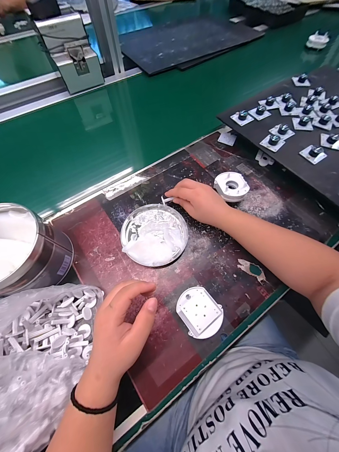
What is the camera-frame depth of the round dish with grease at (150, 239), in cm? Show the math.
Edge pixels: (120, 235), (188, 235)
True size across the line of sight ≈ 13.4 cm
Size in pixels = 188 − 120 = 68 px
Focal length ≈ 170 px
Distance from the camera = focal length × true size / size in pixels = 170 × 13.4 / 68 = 33.5 cm
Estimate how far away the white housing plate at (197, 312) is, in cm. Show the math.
Edge pixels: (188, 289), (213, 335)
True size across the line of sight ≈ 8.3 cm
Size in pixels = √((213 − 188)² + (335 − 289)²) = 52 px
Distance from the camera = focal length × true size / size in pixels = 170 × 8.3 / 52 = 27.1 cm
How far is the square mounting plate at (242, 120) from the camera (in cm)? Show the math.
Edge pixels: (230, 117), (254, 119)
True size across the line of sight ≈ 6.1 cm
Size in pixels = √((254 − 230)² + (119 − 117)²) = 24 px
Distance from the camera = focal length × true size / size in pixels = 170 × 6.1 / 24 = 43.2 cm
